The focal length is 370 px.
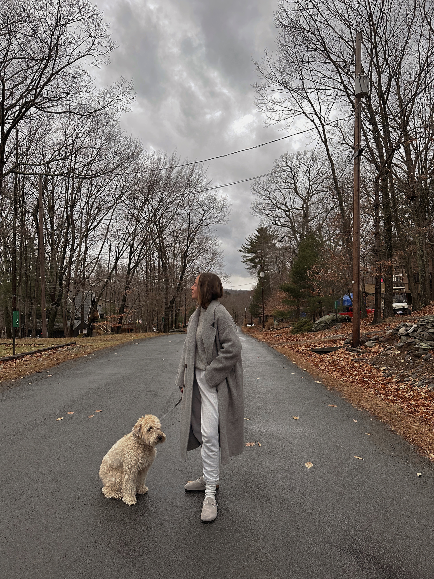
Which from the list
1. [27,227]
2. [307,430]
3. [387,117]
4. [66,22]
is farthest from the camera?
[27,227]

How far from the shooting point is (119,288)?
30281 millimetres

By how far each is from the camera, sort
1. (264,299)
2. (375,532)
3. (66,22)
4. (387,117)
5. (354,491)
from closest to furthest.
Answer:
(375,532), (354,491), (66,22), (387,117), (264,299)

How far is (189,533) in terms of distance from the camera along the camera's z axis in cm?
277

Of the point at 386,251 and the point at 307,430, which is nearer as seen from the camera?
the point at 307,430

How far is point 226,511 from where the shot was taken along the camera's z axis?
3082 millimetres

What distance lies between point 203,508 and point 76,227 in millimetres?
28042

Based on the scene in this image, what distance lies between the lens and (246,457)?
4.25 metres

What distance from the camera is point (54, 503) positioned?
317 centimetres

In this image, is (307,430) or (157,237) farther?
(157,237)

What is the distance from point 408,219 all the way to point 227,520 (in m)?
27.3

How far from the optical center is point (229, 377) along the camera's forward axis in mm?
3256

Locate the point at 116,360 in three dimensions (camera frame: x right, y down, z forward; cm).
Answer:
(-322, 226, 1197)

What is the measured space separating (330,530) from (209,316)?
74.6 inches

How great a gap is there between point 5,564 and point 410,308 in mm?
29729

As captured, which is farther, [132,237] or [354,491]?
[132,237]

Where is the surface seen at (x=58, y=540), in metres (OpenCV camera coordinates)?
(-1.13, 1.79, 2.67)

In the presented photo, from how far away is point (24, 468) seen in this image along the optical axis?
3861mm

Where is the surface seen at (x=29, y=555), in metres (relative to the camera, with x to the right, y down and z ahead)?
(-1.25, 1.78, 2.50)

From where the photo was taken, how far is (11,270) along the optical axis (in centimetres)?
3325

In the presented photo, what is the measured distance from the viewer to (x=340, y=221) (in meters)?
19.9

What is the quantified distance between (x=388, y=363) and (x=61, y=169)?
75.4 feet

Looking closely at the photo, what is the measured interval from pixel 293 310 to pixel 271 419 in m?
27.2
